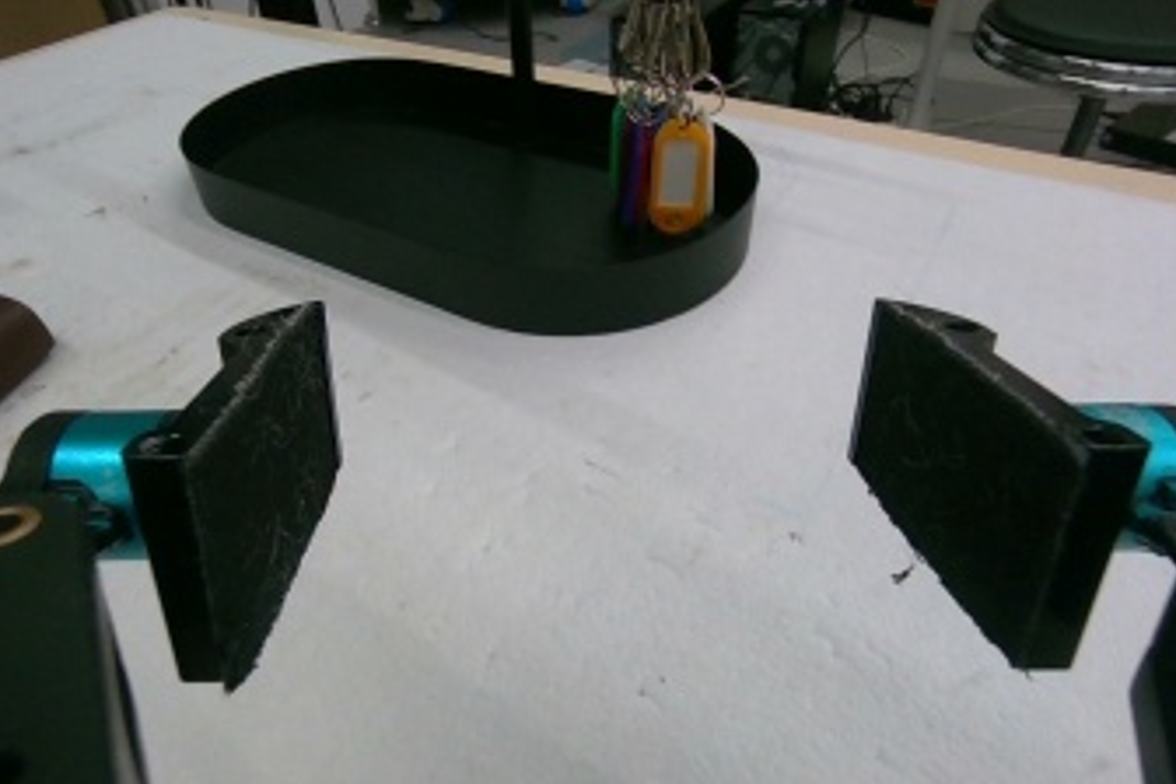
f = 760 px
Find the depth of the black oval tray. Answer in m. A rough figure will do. 0.37 meters from the camera.
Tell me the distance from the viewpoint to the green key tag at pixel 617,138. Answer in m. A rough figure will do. Estimated at 0.31 meters.
